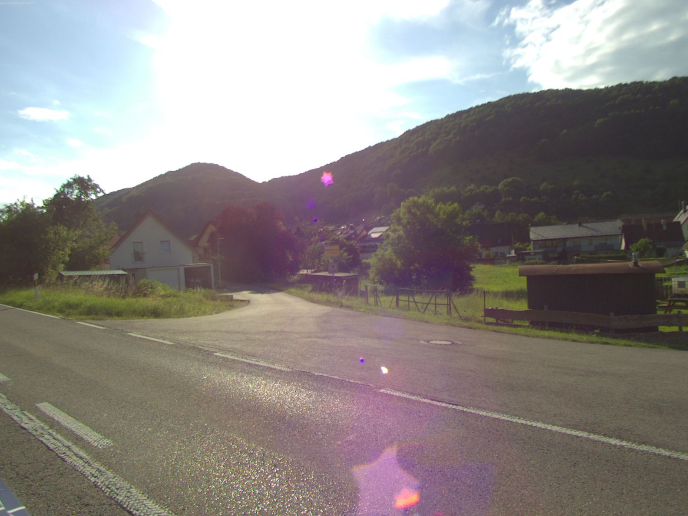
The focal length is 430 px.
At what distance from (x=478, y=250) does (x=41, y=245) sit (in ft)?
109

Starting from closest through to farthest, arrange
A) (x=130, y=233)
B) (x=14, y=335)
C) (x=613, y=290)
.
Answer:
1. (x=14, y=335)
2. (x=613, y=290)
3. (x=130, y=233)

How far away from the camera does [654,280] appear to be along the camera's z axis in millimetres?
12452

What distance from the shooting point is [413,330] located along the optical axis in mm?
11004

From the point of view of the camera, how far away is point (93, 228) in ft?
112

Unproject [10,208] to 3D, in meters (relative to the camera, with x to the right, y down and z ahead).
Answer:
(-23.18, -3.35, 29.07)

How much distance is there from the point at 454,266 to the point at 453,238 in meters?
3.47

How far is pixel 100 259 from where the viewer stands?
3245 cm

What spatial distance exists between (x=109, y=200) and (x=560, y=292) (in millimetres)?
30551

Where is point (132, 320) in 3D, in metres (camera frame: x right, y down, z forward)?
(-6.14, 1.76, 12.32)

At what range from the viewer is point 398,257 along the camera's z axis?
125 feet

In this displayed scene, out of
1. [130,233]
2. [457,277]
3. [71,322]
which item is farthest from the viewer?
[130,233]

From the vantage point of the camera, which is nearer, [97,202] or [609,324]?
[609,324]

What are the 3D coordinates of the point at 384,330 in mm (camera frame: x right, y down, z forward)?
(1001, 1776, 10969)

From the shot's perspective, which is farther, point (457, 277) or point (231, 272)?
point (231, 272)

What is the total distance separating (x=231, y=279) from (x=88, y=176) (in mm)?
32930

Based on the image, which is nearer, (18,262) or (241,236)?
(18,262)

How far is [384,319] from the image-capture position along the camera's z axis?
552 inches

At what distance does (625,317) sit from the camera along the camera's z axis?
11720 mm

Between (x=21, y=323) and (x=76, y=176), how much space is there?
75.7 feet

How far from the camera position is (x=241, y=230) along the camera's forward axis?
2007 inches

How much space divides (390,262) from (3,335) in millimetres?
31542

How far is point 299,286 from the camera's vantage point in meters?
46.3
